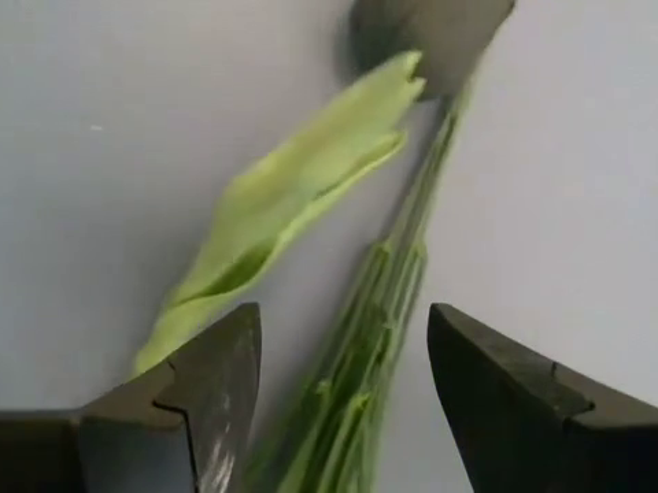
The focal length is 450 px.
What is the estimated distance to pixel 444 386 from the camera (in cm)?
9.6

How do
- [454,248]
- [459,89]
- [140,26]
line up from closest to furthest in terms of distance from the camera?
[140,26], [459,89], [454,248]

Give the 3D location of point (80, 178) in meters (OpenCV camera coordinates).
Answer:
(-0.068, -0.019, 0.117)

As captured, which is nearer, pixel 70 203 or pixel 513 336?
pixel 70 203

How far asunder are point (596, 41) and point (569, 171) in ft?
0.145

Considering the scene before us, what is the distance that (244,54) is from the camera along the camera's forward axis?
0.403 ft

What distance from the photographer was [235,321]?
0.091m

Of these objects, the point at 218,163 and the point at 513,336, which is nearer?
the point at 218,163

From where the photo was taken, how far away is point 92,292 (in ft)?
0.407

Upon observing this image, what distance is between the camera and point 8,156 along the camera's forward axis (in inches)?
4.37

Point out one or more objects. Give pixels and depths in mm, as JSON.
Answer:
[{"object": "dark bud", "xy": [429, 33], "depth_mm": 118}]

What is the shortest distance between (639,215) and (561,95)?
61 millimetres

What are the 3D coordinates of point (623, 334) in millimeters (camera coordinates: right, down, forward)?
(121, 37, 188)

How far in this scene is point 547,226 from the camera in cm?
16.5

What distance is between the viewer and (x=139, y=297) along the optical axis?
12.8 cm

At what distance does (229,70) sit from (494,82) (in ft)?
0.280

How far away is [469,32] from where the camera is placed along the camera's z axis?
0.390 ft

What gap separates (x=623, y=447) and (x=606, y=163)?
0.145m
